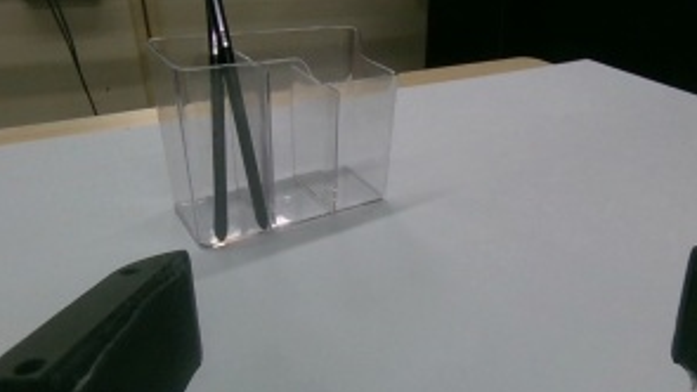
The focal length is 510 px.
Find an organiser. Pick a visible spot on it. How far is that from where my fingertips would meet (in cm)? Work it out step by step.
Where the fingertips would meet: pixel (429, 269), depth: about 11.4 cm
Organiser: pixel (287, 131), depth: about 27.4 cm
Ahead = object depth - fingertip depth = 27.4 - 11.4 = 16.0 cm
Right of the fingertips: about -6.3 cm
Down from the fingertips: about -6.4 cm
Straight-line distance = sqrt(ahead^2 + right^2 + down^2) = sqrt(16.0^2 + (-6.3)^2 + (-6.4)^2) = 18.3 cm
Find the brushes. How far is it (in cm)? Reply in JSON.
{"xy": [239, 116], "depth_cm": 25.5}
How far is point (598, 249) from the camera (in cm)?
31.8
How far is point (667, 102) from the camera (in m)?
0.57
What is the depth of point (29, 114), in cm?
126.7
